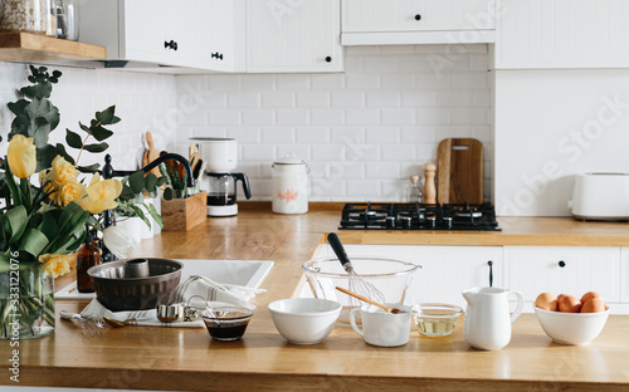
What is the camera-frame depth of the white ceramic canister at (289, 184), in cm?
406.6
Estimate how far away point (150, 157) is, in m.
3.887
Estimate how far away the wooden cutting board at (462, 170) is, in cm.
416.8
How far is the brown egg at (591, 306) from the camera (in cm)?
174.5
